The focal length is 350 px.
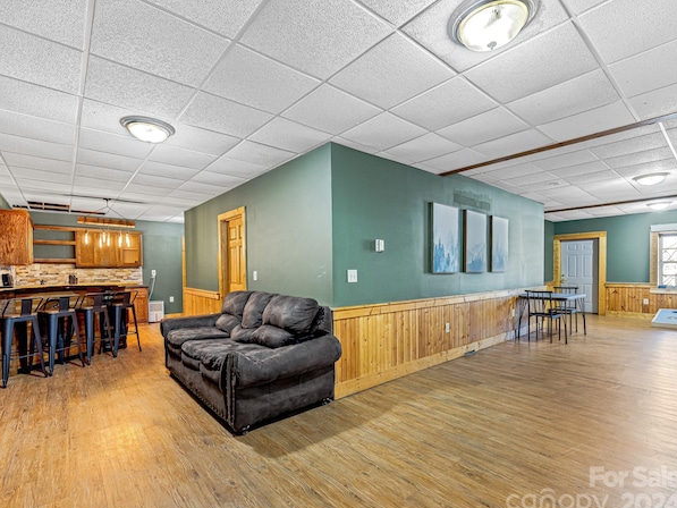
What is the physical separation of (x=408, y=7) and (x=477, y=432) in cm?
286

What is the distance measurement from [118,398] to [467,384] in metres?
3.60

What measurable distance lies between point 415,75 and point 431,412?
107 inches

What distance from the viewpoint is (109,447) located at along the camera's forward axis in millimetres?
2529

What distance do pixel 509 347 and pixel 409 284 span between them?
2.43m

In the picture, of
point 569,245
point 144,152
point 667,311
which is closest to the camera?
point 144,152

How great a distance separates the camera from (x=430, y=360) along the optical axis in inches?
175

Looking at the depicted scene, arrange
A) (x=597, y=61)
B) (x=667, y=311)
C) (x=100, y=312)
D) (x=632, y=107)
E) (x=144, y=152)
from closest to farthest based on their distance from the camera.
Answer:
(x=597, y=61), (x=632, y=107), (x=144, y=152), (x=100, y=312), (x=667, y=311)

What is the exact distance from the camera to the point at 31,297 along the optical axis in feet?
14.7

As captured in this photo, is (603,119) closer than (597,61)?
No

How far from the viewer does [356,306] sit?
12.0ft

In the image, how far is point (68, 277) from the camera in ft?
25.7

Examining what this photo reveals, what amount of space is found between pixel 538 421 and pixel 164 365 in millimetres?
4309

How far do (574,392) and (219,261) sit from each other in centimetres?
511

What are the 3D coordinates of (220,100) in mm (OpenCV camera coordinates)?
(-901, -1173, 2710)

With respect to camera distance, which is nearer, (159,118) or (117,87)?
(117,87)

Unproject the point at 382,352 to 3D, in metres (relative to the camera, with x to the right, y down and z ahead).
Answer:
(0.50, 1.10, 3.88)

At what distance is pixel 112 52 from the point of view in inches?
82.6

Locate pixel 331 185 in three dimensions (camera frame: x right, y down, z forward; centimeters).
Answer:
(-7, -69, 356)

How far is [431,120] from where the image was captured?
10.1ft

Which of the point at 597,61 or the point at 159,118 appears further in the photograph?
the point at 159,118

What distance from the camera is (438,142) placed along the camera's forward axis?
141 inches

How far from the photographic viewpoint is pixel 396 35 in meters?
1.96
